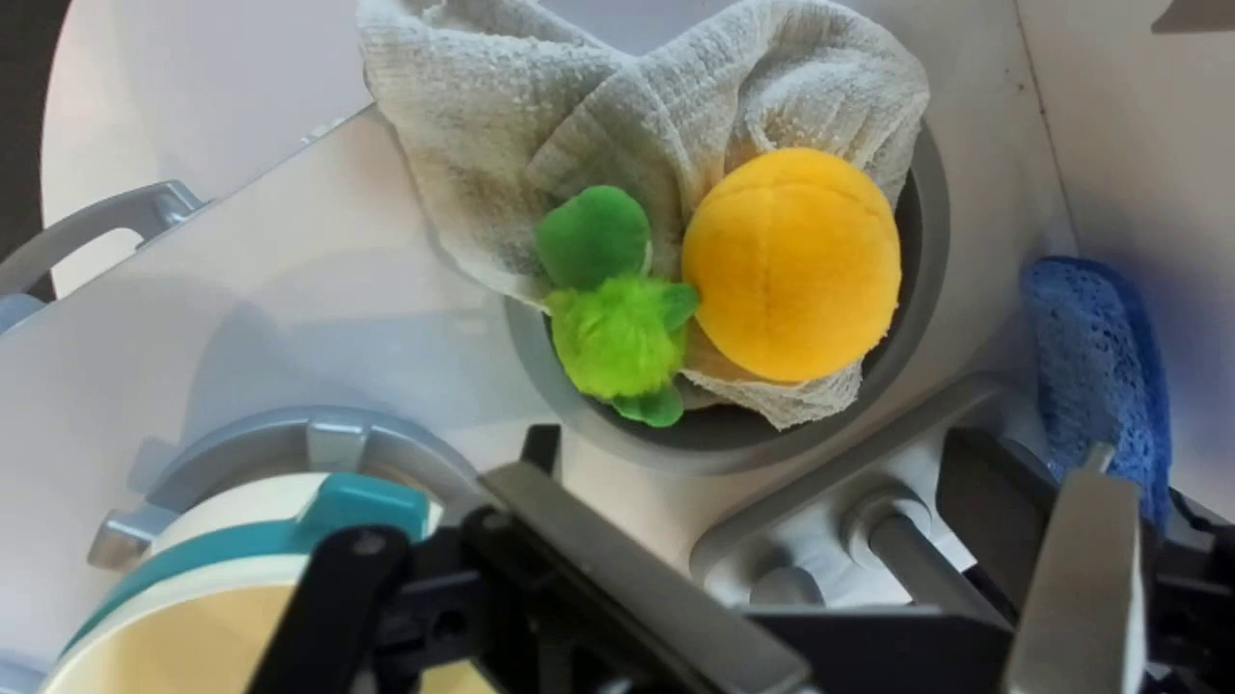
Operator: In terms of the image's left and right, which way does the white cloth at pixel (534,114) go to reach the yellow-orange plush toy at pixel (791,247)?
Robot: right
Operator: Is the yellow-orange plush toy at pixel (791,247) less than 11 cm wide?
Robot: yep
Operator: In the displayed image, does the green plush toy at pixel (619,311) lie down or up relative to the white cloth at pixel (534,114)?
Robot: down
Operator: To bring the yellow-orange plush toy at pixel (791,247) over to the white cloth at pixel (534,114), does the robot need to move it down or up in the image?
Robot: up
